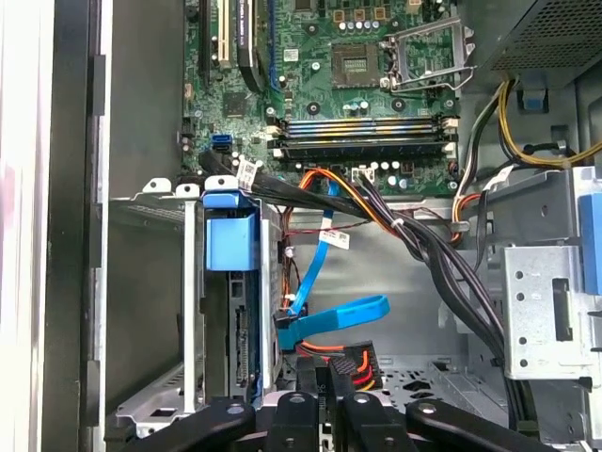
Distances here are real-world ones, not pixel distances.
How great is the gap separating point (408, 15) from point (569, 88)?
6.16 inches

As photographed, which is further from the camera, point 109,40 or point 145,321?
point 145,321

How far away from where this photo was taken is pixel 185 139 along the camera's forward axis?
332 mm

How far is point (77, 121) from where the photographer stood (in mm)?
181

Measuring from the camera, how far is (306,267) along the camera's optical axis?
33.9cm

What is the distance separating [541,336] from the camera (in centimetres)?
17.0

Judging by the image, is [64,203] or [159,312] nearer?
[64,203]

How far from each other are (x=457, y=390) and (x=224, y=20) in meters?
0.354

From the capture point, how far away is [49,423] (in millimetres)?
171

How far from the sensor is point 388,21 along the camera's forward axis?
333 millimetres

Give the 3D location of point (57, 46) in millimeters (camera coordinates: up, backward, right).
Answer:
(92, -184, -121)

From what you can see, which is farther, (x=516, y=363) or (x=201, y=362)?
(x=201, y=362)

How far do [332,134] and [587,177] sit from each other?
0.192 metres

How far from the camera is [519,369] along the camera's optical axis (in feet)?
0.556

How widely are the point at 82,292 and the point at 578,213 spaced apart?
0.781 ft

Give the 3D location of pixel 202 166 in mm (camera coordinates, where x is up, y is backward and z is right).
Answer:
(55, -314, -81)

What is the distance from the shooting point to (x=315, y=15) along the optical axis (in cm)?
34.0

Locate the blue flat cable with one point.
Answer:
[340,316]
